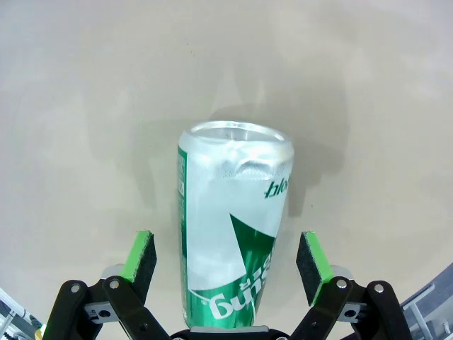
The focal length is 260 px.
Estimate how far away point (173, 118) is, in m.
0.137
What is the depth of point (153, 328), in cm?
6.9
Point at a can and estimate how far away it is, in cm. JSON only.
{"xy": [235, 164], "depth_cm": 9.7}
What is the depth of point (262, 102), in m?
0.132
